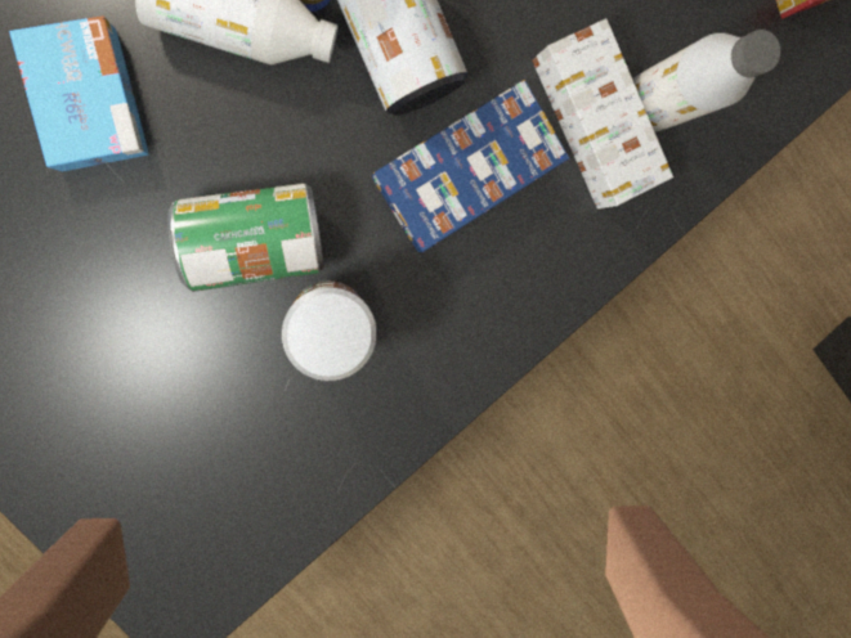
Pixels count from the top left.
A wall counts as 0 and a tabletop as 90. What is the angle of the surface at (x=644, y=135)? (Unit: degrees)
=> around 90 deg
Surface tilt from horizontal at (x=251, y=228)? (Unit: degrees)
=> around 8 deg
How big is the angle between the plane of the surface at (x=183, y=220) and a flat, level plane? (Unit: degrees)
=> around 29 deg
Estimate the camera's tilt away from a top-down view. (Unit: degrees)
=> around 11 deg
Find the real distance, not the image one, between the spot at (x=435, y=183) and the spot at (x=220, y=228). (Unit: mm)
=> around 183 millimeters
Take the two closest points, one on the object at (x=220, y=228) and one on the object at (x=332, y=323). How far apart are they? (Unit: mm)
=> around 8 millimeters
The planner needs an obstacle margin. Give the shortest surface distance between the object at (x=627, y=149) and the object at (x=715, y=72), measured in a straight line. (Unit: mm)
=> around 5 millimeters
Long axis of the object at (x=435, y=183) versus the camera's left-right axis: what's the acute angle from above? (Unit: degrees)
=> around 32 deg
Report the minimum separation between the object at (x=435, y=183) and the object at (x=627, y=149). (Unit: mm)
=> around 17 millimeters
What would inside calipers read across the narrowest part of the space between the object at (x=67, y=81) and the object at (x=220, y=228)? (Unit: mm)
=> around 51 millimeters
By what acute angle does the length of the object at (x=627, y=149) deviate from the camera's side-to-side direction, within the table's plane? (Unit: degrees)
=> around 64 deg
